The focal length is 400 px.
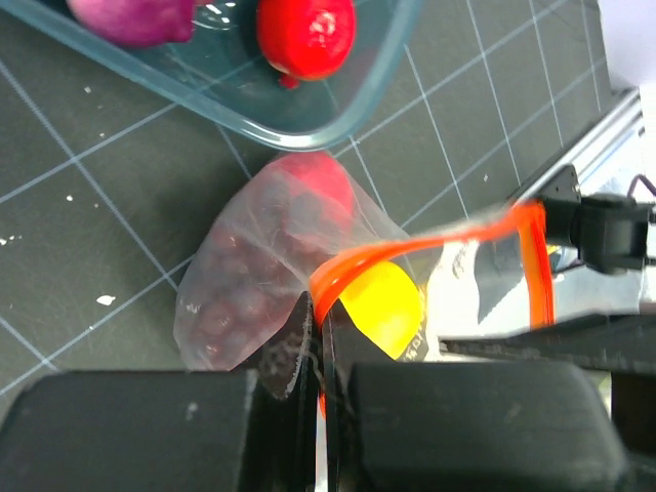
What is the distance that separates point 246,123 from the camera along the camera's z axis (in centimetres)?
26.5

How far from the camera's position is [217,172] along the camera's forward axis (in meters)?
0.34

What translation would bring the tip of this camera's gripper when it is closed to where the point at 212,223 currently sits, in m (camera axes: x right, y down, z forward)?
(-0.095, -0.039, 0.192)

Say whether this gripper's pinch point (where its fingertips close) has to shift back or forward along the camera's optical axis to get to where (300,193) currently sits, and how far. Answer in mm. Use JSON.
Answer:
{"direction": "forward", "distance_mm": 148}

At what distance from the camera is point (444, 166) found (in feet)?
1.53

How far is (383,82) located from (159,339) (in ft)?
0.91

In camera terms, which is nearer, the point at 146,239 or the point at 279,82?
the point at 146,239

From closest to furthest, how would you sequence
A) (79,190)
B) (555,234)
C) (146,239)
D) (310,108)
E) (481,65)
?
(79,190) < (146,239) < (310,108) < (481,65) < (555,234)

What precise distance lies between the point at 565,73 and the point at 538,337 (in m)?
0.54

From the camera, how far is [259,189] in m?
0.31

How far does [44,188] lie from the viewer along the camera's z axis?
0.28 m

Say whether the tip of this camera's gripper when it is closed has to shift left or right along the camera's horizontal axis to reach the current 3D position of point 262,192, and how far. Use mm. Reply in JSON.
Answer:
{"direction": "left", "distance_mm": 46}

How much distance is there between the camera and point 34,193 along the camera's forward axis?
27.5cm

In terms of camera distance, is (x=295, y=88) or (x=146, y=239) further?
(x=295, y=88)

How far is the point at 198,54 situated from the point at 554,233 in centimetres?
45.9

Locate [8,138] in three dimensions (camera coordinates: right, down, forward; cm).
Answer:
(-21.2, -7.2, 26.3)

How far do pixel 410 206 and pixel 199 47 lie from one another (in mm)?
261

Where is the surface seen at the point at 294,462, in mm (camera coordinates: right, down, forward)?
(-5, 34, 63)

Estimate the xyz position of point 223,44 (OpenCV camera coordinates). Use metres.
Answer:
(-0.084, -0.163, 0.319)

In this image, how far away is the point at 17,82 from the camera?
0.26 m

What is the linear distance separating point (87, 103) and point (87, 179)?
5.4 cm

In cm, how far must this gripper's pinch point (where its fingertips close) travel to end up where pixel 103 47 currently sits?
19.0

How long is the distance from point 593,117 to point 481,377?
721mm

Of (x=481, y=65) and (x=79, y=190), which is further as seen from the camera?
(x=481, y=65)

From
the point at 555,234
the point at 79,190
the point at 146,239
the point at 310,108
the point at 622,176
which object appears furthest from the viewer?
the point at 622,176

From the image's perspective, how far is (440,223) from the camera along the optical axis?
0.48m

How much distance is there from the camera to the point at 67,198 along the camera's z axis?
0.28 m
